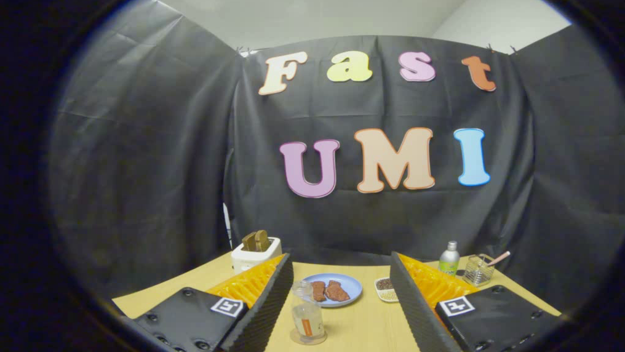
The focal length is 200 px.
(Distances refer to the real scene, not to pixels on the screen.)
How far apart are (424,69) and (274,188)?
3.304 feet

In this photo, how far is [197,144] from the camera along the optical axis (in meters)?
0.90

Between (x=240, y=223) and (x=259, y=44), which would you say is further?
(x=259, y=44)

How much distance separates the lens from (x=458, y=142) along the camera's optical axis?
0.69 metres

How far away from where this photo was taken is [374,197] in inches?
32.41

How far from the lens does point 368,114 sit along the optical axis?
0.82 meters

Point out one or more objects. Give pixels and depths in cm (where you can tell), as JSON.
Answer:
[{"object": "wooden table", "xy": [362, 348]}, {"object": "spoon", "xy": [501, 258], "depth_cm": 38.0}, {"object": "blue plate", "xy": [343, 284], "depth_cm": 57.4}, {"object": "green bottle", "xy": [449, 258], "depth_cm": 39.7}, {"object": "round see-through coaster", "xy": [309, 338]}]

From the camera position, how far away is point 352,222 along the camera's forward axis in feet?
2.83

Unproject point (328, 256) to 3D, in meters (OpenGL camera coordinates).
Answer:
(0.064, -0.455, -0.915)

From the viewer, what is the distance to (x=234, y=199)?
1060mm

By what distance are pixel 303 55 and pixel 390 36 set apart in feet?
1.64

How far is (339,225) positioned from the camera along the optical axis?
88.5 centimetres

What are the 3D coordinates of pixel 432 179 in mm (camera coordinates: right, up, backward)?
(492, -16, -728)

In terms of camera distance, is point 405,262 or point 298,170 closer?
point 405,262

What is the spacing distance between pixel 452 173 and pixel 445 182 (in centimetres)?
5.6

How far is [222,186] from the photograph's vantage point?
1.05 m

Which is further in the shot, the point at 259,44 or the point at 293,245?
the point at 259,44

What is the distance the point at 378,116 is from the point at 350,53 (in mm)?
450
